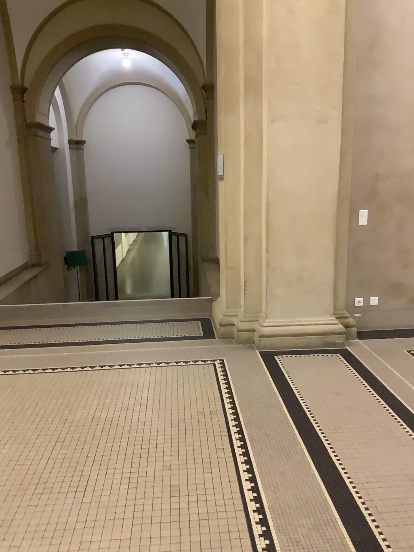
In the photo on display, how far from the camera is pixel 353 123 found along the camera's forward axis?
4.34 meters

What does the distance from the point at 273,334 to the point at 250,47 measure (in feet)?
8.37

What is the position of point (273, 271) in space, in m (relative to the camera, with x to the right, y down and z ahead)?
(0.62, 0.02, 4.22)

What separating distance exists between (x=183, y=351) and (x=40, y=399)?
4.45 ft

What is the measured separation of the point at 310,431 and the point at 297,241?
1824mm

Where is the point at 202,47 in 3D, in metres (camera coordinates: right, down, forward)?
(-0.03, -2.26, 4.66)

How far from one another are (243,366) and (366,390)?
1013 mm

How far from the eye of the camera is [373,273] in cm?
469

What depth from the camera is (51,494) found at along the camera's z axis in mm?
2359

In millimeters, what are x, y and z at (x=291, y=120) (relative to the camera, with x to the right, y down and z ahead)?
(731, -1284, 3951)

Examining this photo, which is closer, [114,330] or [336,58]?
[336,58]

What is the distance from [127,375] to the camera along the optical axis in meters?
3.78

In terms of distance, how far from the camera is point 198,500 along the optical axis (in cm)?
229

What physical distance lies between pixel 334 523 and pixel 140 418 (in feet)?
4.68

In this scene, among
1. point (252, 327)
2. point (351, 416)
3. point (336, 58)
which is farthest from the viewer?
point (252, 327)

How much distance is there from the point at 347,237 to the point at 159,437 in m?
2.65

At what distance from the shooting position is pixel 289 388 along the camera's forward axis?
348 centimetres

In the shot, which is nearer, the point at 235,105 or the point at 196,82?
the point at 235,105

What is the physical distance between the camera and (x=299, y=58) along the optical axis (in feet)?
12.6

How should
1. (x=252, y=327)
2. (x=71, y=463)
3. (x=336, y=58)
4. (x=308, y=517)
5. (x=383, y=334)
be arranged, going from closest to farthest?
(x=308, y=517), (x=71, y=463), (x=336, y=58), (x=252, y=327), (x=383, y=334)

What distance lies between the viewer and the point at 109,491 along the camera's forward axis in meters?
2.36

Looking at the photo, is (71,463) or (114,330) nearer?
(71,463)

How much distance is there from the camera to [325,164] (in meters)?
4.06
